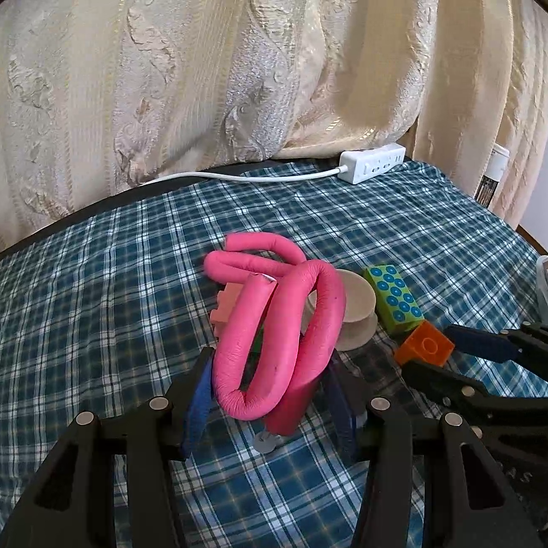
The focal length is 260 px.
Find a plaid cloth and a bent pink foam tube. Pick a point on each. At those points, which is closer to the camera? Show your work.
Plaid cloth: pixel (77, 317), depth ≈ 18.4 cm
Bent pink foam tube: pixel (279, 329), depth ≈ 10.0 cm
Compare the depths: 10.0 < 18.4
Answer: bent pink foam tube
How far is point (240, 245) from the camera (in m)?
0.210
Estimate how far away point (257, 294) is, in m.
0.111
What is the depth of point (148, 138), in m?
0.285
